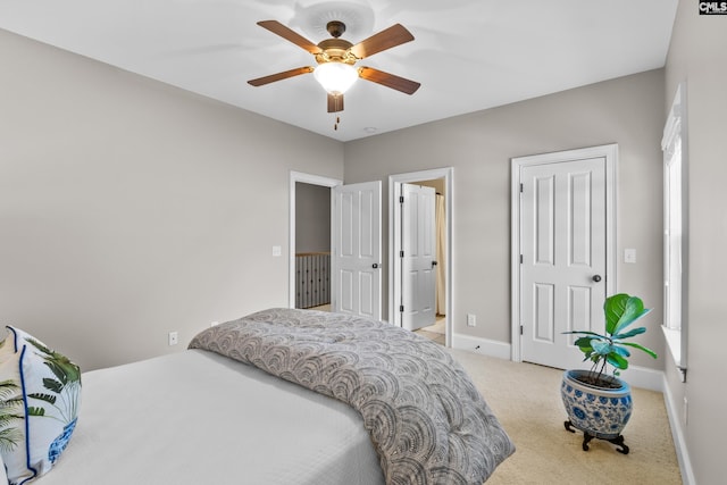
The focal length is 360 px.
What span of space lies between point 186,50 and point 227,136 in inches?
44.1

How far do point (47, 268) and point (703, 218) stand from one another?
12.6ft

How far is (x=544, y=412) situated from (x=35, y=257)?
378cm

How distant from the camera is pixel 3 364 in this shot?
990mm

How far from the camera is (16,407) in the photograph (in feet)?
3.08

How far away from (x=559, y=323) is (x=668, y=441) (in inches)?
50.4

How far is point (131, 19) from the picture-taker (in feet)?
7.56

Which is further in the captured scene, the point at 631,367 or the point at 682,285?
the point at 631,367

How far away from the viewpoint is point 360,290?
4773mm

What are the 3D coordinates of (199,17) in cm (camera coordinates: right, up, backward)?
(-102, 140, -227)

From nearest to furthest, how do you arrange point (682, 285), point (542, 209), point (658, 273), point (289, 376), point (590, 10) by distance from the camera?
point (289, 376) < point (682, 285) < point (590, 10) < point (658, 273) < point (542, 209)

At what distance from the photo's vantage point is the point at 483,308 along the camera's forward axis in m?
3.90

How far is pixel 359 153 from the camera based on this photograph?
16.2ft

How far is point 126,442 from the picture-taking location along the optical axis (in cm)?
113

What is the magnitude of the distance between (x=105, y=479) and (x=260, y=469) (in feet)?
1.30

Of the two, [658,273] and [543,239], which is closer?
[658,273]

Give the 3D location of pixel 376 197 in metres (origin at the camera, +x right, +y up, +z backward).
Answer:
(0.17, 0.58, -4.64)

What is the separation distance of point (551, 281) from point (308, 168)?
3.02 m

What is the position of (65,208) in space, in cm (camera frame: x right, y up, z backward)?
(-220, 25, -268)

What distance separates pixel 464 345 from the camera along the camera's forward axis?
4.03 meters

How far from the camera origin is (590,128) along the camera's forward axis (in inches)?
128

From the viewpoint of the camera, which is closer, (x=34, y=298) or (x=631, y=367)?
(x=34, y=298)

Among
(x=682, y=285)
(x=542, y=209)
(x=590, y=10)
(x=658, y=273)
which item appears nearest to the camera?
(x=682, y=285)
